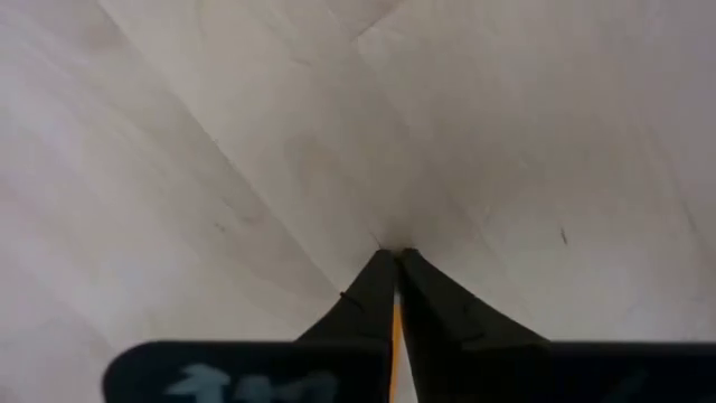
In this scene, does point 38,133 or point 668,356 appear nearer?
point 668,356

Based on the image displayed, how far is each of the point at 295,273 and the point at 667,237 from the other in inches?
4.07

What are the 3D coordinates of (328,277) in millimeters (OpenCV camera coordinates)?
(-10, 23, 113)

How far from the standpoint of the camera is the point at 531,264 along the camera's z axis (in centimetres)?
10.2

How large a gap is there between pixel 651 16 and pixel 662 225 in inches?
2.01

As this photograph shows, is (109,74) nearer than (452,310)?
No

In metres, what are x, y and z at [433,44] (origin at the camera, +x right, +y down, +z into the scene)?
(0.017, -0.036, 0.083)

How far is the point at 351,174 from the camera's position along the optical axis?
98 mm

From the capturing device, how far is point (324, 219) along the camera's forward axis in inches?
4.13

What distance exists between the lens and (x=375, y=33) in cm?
8.3

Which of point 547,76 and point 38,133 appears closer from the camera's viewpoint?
point 547,76

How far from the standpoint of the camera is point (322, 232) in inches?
4.20

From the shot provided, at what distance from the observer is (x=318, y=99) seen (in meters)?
0.09

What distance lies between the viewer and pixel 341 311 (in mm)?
67

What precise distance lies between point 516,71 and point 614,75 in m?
0.02

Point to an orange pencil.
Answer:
(395, 337)

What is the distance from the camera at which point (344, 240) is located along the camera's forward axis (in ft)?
0.35

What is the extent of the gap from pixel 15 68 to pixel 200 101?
53mm
